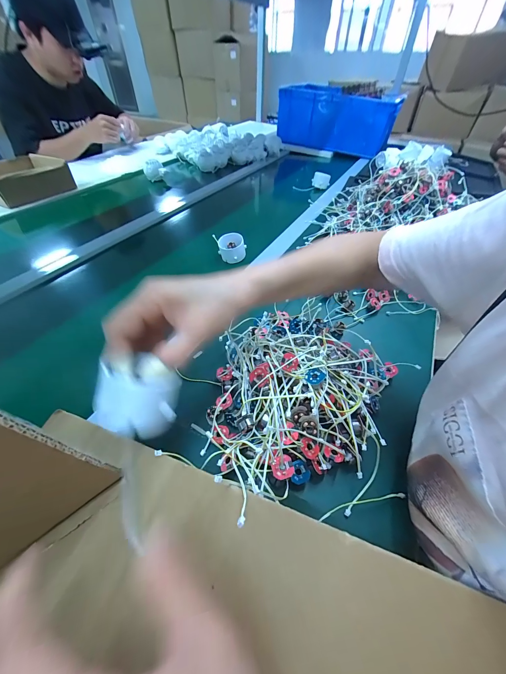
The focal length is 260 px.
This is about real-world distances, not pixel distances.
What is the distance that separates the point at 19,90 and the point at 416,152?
1.373 m

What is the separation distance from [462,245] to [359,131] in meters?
1.222

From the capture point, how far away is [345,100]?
1.042 metres

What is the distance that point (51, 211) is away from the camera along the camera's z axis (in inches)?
30.18

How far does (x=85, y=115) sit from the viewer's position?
1196 millimetres

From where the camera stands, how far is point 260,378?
0.887 ft

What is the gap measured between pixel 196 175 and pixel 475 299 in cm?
109.0

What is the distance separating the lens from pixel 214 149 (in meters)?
1.008

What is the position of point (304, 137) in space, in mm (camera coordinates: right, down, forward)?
(226, -879, 1156)

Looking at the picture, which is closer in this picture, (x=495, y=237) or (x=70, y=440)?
(x=495, y=237)

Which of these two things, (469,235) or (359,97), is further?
(359,97)

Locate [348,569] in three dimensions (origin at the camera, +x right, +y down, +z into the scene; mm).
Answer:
(68, 165, 186)

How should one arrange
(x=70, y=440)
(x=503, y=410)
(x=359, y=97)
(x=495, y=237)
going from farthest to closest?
(x=359, y=97) > (x=70, y=440) > (x=495, y=237) > (x=503, y=410)

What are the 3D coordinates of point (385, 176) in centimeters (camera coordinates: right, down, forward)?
(29.2, -35.4, 58.2)

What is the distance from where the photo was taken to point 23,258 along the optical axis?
0.720 m

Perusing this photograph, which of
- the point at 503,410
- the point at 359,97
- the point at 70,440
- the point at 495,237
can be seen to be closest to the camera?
the point at 503,410

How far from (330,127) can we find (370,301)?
1.075m

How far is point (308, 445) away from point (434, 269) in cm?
19.9

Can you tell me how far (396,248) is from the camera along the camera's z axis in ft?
0.873

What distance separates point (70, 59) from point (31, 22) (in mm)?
123

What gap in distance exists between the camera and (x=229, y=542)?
0.590ft

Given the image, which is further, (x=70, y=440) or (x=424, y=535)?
(x=70, y=440)

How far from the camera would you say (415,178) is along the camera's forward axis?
572 millimetres
